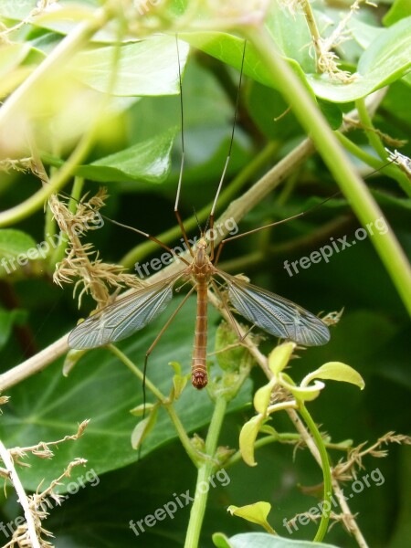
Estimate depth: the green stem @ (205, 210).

The camera is 0.199 metres from the green stem @ (205, 210).

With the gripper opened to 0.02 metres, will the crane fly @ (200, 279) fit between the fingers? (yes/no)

No.

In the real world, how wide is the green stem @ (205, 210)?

0.002 metres or so.

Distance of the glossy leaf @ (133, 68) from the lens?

It's 0.157 metres away.

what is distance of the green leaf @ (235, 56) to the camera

That's 0.157 metres.

